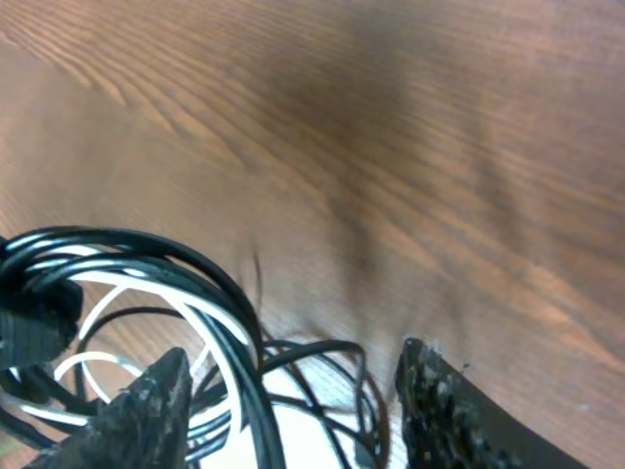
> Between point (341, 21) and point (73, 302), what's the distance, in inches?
~12.0 inches
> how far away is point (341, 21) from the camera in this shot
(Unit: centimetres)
~34.2 centimetres
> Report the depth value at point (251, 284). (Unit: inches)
~12.4 inches
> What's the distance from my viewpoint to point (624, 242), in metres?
~0.246 metres
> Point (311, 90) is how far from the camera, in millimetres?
~336 millimetres
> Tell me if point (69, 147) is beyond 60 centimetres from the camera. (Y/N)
N
